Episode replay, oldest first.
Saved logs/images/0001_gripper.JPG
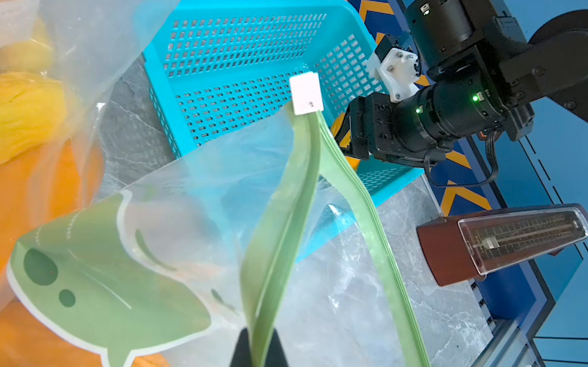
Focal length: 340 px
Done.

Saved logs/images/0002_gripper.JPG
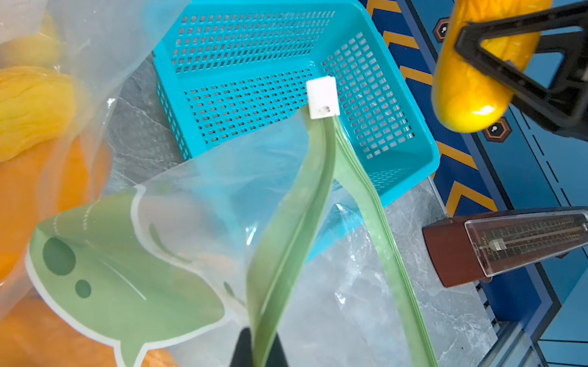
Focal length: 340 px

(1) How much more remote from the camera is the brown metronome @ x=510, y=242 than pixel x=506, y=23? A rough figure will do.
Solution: 30 centimetres
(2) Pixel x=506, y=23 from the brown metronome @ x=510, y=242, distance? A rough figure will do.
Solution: 39 centimetres
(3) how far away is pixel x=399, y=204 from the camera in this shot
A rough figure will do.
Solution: 58 centimetres
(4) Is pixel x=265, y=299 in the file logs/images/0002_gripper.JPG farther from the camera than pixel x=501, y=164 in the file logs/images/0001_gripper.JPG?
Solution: no
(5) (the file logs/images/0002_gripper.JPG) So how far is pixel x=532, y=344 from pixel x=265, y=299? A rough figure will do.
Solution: 77 centimetres
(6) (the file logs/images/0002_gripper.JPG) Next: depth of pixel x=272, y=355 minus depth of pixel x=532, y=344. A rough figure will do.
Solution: -60 centimetres
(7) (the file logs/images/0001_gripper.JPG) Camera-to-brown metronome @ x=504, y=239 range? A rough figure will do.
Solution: 53 centimetres
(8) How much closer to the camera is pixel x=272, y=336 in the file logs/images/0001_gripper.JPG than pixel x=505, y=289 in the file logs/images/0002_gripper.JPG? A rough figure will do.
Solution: 60 centimetres
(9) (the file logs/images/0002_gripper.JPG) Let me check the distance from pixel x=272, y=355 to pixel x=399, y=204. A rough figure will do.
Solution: 53 centimetres
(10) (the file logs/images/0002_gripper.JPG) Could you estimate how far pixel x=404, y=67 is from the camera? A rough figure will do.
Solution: 73 centimetres
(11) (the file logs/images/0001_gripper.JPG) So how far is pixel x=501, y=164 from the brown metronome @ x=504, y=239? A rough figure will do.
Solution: 17 centimetres
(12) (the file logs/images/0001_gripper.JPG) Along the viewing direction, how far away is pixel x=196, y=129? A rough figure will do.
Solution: 40 centimetres
